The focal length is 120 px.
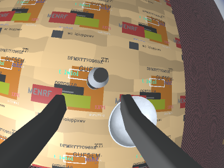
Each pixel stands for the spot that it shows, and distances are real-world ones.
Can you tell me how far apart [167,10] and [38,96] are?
684 mm

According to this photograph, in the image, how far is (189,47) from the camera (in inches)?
57.77

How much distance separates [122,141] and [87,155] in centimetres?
11.6

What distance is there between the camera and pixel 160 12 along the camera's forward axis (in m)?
0.461

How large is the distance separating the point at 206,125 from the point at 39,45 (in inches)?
89.19

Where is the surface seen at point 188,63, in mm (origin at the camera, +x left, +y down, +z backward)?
(-1099, -255, -1407)

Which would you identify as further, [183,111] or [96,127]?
[183,111]

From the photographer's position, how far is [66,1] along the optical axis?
1.126 feet

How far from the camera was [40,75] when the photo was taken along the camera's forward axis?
0.986ft

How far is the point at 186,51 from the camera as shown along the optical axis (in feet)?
4.671

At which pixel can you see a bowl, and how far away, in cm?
(118,123), 34.5 cm

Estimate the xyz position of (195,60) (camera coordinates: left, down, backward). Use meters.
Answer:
(-1.277, -0.310, -1.462)

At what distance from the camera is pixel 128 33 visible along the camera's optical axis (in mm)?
394

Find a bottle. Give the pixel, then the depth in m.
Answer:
[99, 77], 0.236 m

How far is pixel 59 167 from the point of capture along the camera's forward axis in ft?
0.928

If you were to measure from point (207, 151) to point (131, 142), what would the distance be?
7.474ft

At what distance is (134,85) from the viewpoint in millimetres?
376
